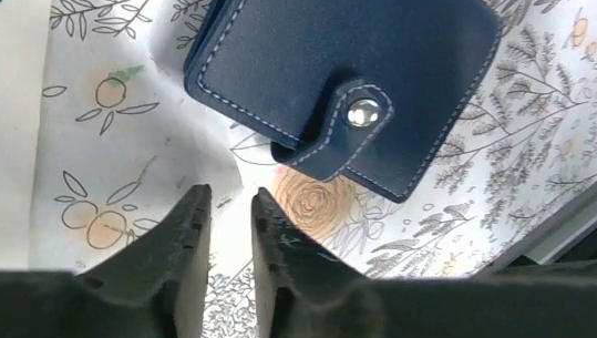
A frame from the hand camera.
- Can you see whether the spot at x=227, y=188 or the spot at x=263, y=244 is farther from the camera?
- the spot at x=227, y=188
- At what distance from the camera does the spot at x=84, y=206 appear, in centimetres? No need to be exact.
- 13 cm
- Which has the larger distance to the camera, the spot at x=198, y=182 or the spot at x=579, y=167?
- the spot at x=579, y=167
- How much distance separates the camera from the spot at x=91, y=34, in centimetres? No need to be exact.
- 11 cm
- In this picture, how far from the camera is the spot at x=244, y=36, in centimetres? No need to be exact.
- 12 cm
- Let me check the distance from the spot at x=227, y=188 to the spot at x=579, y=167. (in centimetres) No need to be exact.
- 24 cm
